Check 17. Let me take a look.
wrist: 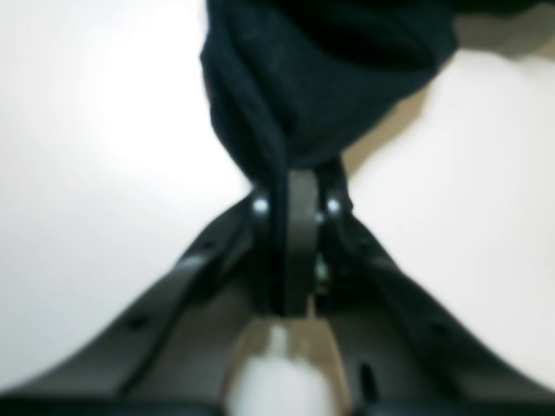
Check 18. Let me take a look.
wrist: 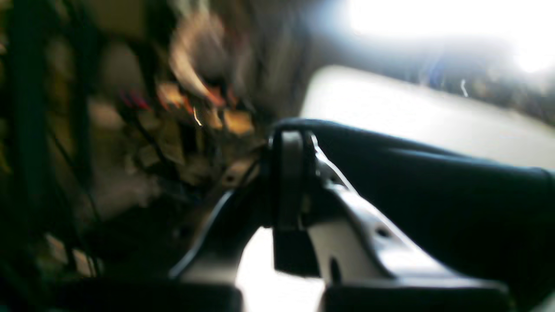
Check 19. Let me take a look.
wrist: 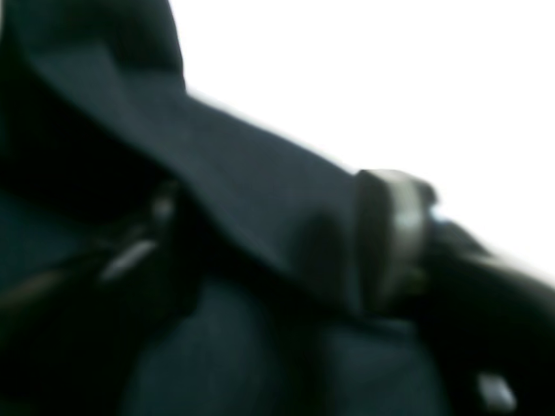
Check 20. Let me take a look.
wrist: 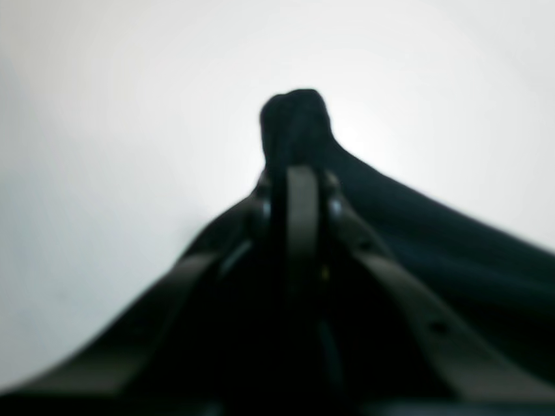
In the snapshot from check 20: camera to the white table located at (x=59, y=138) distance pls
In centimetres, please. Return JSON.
{"estimate_cm": 20.1}
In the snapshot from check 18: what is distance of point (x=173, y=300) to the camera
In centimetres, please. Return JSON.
{"estimate_cm": 3.8}
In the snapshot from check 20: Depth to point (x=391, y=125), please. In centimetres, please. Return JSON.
{"estimate_cm": 22.4}
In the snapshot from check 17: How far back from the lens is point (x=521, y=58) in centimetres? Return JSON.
{"estimate_cm": 16.3}
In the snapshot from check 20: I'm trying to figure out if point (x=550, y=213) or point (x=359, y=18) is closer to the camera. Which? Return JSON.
{"estimate": "point (x=550, y=213)"}
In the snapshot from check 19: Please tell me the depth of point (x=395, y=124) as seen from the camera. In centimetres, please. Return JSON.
{"estimate_cm": 18.3}
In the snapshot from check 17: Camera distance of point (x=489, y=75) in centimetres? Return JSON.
{"estimate_cm": 15.9}
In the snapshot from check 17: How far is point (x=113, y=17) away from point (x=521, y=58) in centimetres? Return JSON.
{"estimate_cm": 18.2}
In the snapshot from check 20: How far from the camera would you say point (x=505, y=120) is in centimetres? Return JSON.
{"estimate_cm": 23.4}
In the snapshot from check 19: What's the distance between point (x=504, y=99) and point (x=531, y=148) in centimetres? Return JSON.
{"estimate_cm": 3.3}
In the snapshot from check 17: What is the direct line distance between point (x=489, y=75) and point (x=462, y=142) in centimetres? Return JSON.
{"estimate_cm": 3.8}
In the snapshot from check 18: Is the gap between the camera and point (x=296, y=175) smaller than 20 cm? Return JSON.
{"estimate": true}
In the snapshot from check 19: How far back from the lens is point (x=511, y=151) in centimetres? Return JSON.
{"estimate_cm": 20.3}
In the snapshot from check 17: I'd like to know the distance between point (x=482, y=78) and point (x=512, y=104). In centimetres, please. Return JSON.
{"estimate_cm": 1.8}
